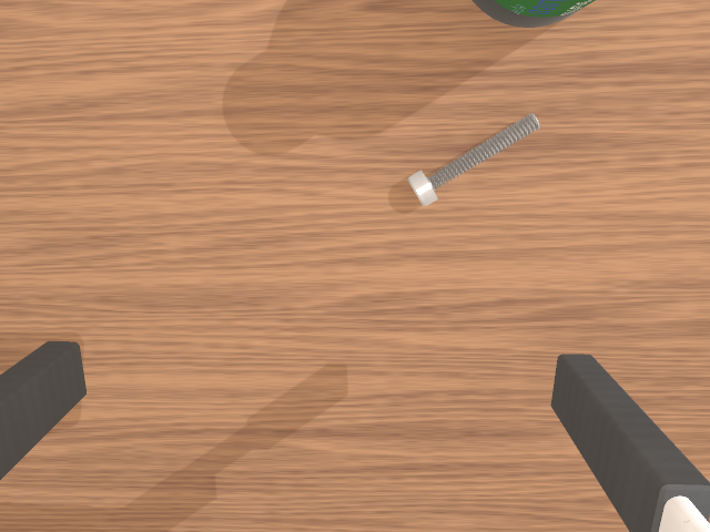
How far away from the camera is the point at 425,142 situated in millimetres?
175

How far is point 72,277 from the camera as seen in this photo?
0.19 m

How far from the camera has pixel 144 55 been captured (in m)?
0.17

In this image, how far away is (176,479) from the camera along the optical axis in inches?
8.39

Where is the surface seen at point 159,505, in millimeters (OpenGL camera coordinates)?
(-83, -102, -217)

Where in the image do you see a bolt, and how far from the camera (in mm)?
(470, 159), 167 mm

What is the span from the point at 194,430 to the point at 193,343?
38mm

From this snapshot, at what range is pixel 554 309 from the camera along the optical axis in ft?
0.61

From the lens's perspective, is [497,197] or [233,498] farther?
[233,498]

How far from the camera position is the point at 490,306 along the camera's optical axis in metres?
0.19

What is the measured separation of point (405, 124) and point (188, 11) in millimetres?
81

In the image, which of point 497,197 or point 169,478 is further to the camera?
point 169,478

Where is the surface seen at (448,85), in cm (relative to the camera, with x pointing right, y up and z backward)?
(3.1, 6.0, -17.0)

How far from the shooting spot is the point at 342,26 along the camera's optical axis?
167 millimetres

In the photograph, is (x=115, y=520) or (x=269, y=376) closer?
(x=269, y=376)

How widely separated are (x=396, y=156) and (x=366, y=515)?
0.15 meters

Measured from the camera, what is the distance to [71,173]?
0.604 ft

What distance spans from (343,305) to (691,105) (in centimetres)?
13.5
